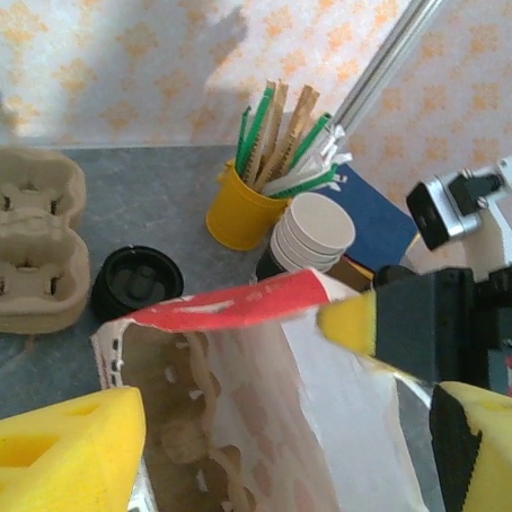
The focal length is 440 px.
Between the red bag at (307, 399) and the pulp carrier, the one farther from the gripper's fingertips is the pulp carrier.
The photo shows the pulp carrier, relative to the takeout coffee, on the left.
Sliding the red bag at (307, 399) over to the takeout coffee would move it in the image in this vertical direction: up.
